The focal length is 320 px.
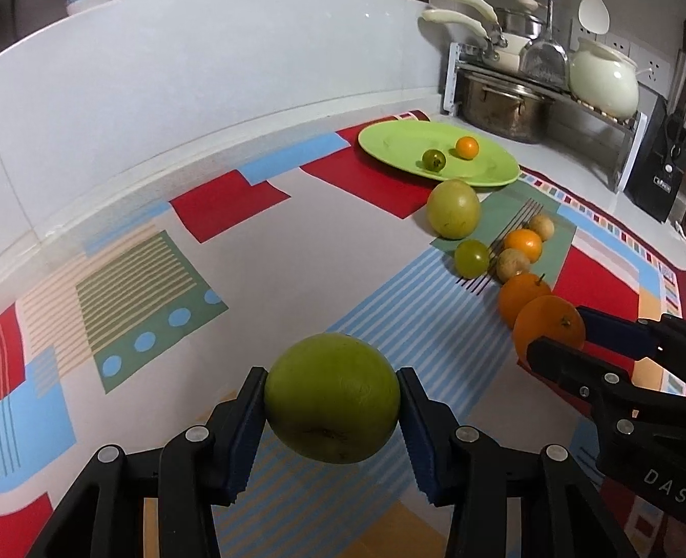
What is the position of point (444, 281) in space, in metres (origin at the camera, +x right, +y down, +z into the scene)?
(0.076, 0.001, 0.228)

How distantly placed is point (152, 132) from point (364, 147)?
0.796ft

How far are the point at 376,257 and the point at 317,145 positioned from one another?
8.52 inches

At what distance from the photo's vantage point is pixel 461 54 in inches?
19.25

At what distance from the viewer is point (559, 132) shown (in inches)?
22.46

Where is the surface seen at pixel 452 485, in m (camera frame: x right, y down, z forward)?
(0.027, 0.049, 0.061)

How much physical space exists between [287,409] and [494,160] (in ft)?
1.387

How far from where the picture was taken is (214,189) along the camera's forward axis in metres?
0.306

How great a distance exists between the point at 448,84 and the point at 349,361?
638 millimetres

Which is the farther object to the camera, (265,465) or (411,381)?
(265,465)

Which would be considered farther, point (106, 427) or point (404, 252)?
point (404, 252)

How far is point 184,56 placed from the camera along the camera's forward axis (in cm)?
23.0

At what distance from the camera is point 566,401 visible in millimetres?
153

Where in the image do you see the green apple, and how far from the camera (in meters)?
(332, 397), 0.089 meters

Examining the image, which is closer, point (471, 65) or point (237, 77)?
point (237, 77)

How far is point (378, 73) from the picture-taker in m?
0.435

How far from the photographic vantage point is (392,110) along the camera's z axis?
1.569 ft

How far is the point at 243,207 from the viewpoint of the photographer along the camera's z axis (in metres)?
0.296
